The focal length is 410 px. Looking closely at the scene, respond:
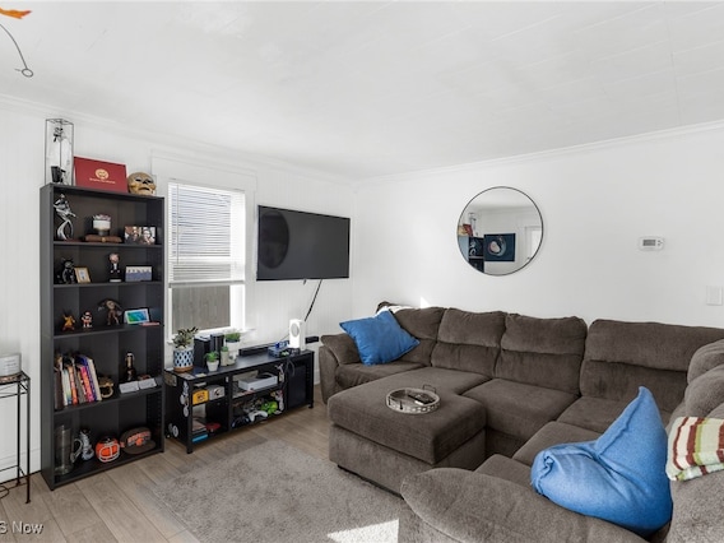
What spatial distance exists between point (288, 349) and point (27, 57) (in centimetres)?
266

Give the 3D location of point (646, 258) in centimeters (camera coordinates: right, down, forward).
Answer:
(216, -10, 301)

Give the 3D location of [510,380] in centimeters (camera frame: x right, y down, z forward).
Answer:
(118, 86, 319)

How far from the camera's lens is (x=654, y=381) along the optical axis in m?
2.62

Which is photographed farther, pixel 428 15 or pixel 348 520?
pixel 348 520

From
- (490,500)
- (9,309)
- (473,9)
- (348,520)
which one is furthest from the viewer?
(9,309)

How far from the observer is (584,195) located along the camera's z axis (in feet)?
10.8

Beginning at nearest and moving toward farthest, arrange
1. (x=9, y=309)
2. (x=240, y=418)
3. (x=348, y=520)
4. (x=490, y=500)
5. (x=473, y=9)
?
(x=490, y=500) → (x=473, y=9) → (x=348, y=520) → (x=9, y=309) → (x=240, y=418)

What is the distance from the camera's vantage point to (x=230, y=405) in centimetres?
328

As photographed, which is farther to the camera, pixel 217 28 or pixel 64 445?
pixel 64 445

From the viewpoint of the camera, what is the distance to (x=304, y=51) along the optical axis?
6.30 feet

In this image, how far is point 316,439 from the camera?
3240 millimetres

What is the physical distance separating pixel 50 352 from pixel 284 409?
1811mm

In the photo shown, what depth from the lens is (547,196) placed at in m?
3.50

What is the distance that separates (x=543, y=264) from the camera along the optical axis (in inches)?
139

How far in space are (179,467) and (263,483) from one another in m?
0.66

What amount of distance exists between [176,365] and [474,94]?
2.88m

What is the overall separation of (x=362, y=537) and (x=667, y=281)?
2.72m

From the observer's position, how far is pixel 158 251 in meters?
3.09

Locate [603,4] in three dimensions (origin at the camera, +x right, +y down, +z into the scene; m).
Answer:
(0.92, -1.02, 1.52)

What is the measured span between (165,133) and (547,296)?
11.2 feet

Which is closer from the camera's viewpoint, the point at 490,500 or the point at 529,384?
the point at 490,500

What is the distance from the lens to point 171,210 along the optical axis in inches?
134
